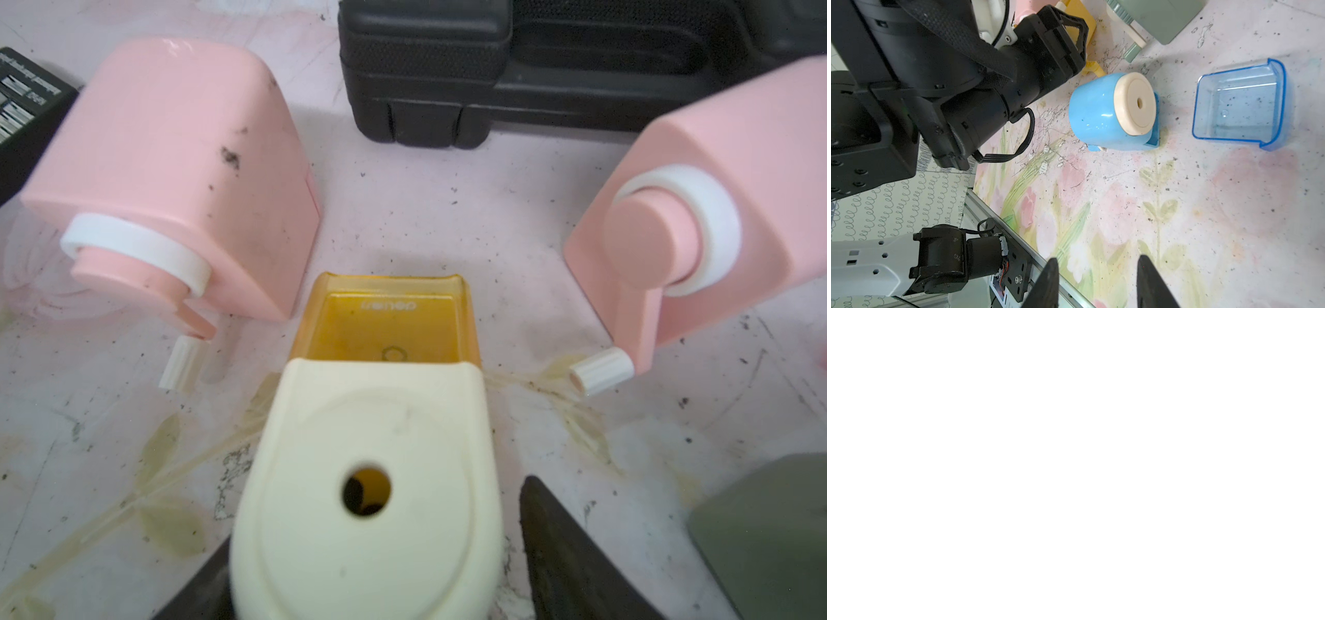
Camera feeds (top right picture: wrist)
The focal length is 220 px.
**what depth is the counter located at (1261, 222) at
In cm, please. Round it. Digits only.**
16

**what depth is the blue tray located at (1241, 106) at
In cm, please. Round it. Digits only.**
17

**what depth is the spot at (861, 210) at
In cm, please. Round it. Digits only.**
56

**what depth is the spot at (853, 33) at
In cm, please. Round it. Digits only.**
12

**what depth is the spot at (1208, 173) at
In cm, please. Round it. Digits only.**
19

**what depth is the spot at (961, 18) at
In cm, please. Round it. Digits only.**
13

